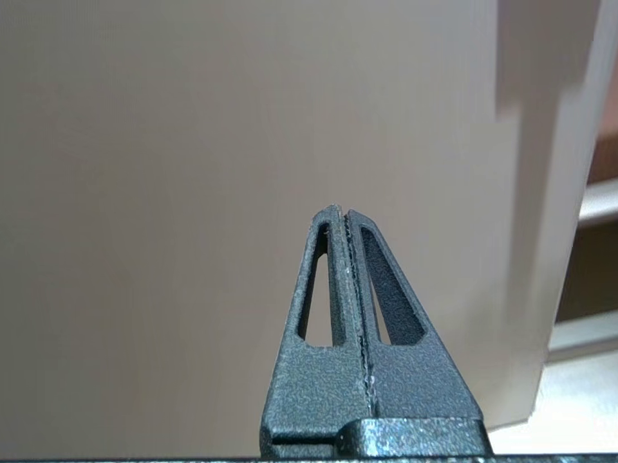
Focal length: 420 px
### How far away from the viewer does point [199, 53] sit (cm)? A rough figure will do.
Its depth is about 30 cm.

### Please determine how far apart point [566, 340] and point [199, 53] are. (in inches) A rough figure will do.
The distance is about 33 in.

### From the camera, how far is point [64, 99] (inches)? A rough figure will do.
The depth is 12 in.

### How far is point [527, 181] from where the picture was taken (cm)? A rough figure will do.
41 cm, roughly.

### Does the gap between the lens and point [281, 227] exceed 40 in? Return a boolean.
false

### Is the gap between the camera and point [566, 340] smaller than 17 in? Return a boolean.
false

